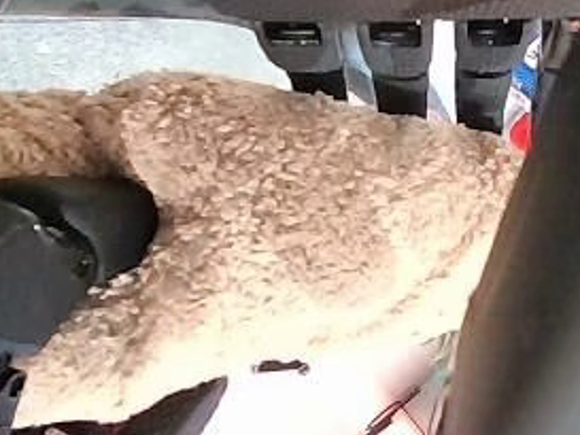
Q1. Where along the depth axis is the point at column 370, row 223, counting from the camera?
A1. 10.4 cm

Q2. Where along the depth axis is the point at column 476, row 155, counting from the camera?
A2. 11.3 cm

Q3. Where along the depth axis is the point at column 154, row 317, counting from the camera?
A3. 10.1 cm

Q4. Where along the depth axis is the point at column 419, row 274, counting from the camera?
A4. 10.8 cm

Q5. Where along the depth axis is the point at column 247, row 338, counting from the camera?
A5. 10.4 cm

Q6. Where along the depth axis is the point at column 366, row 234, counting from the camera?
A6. 10.4 cm

